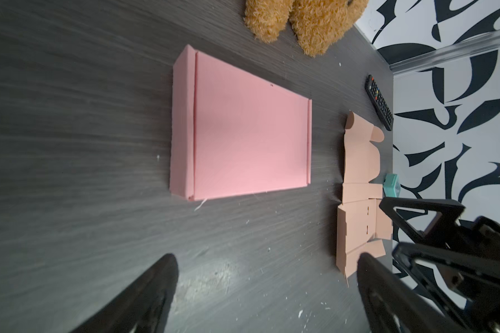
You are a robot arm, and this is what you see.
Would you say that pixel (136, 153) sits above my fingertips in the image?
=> Yes.
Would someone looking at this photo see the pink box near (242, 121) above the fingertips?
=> Yes.
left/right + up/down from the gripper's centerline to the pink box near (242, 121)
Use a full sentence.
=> To aim the arm at the pink box near (242, 121), jog it 1.8 cm to the left and 4.2 cm up.
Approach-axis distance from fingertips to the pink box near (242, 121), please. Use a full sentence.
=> In the gripper's forward direction, the gap from the tips to the pink box near (242, 121) measures 9.8 cm.
